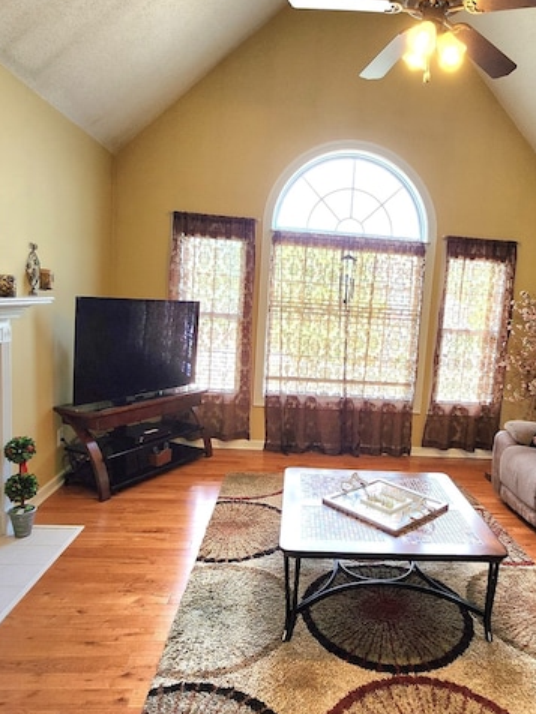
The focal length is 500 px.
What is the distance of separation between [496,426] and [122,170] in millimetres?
4128

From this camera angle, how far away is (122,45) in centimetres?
338

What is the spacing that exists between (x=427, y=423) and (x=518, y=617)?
2.49m

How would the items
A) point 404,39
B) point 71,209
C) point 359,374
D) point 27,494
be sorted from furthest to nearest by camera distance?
point 359,374, point 71,209, point 27,494, point 404,39

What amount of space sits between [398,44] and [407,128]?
2377 millimetres

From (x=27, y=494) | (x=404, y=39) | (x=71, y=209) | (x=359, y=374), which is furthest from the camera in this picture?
(x=359, y=374)

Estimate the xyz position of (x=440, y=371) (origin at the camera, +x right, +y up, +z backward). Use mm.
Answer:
(1675, -140, -4599)

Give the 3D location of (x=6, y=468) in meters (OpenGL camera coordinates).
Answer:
(-1.50, -0.67, -3.27)

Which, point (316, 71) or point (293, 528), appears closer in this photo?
point (293, 528)

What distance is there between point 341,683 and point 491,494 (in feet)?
7.83

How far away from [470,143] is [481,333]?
176 centimetres

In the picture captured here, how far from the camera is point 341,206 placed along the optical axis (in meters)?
4.69

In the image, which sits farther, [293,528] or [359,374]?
[359,374]

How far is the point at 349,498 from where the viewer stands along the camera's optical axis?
2.56 meters

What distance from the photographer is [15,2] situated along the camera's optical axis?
2671 mm

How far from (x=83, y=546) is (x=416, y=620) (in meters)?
1.91

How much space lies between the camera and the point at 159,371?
166 inches

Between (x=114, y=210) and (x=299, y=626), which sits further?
(x=114, y=210)

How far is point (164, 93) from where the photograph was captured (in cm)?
427

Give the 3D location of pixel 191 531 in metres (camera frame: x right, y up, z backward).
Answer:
(-0.44, -1.08, -3.20)

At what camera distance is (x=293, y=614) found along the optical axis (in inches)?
85.7

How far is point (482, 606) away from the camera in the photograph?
2.36 m

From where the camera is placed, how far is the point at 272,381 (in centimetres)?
474
